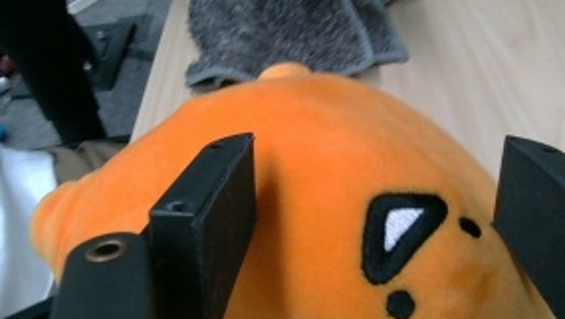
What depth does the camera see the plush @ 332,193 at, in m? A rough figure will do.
0.12 m.
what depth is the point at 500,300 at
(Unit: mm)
The depth is 84 mm.
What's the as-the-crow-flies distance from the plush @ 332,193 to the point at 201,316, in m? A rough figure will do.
~0.05 m
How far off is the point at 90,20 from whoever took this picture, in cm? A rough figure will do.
I'd estimate 155 cm.
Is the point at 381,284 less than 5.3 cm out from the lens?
No.
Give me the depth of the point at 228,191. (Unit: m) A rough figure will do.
Depth: 0.08 m.
